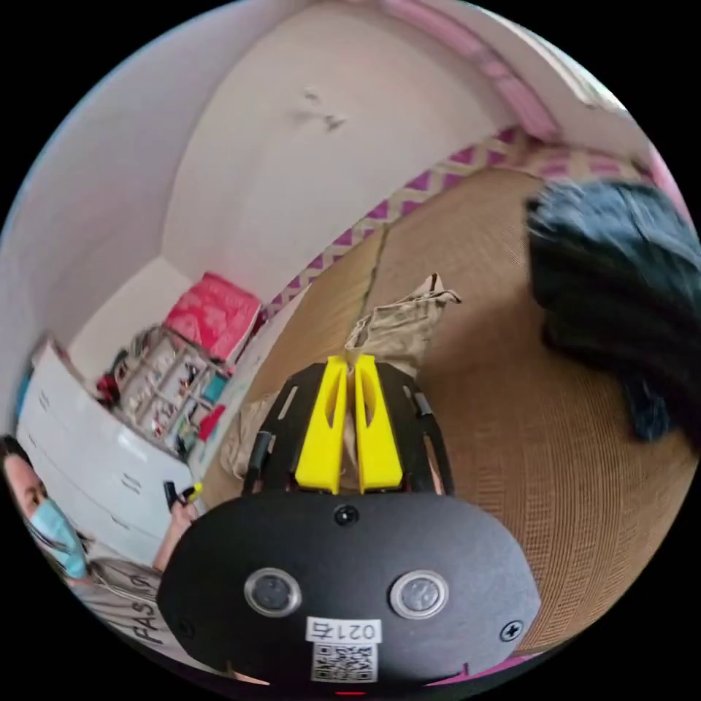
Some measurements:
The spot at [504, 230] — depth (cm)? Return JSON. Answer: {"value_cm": 57.8}
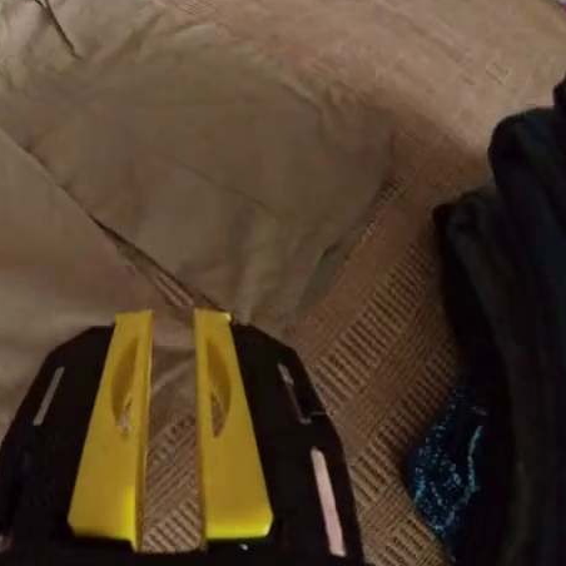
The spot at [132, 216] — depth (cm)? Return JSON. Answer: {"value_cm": 32.6}
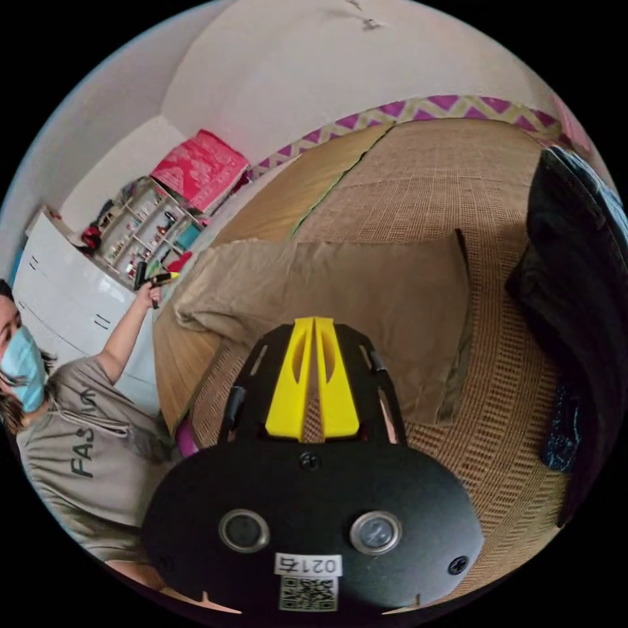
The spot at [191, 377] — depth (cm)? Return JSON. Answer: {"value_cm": 49.0}
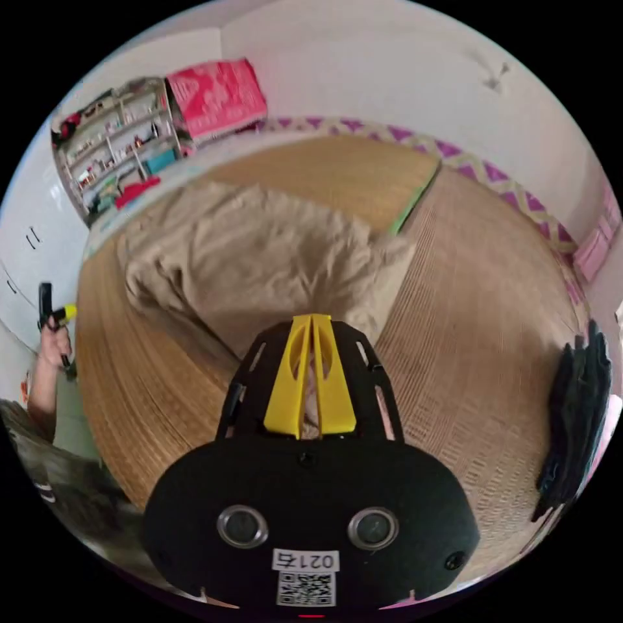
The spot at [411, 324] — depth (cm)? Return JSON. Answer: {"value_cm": 31.9}
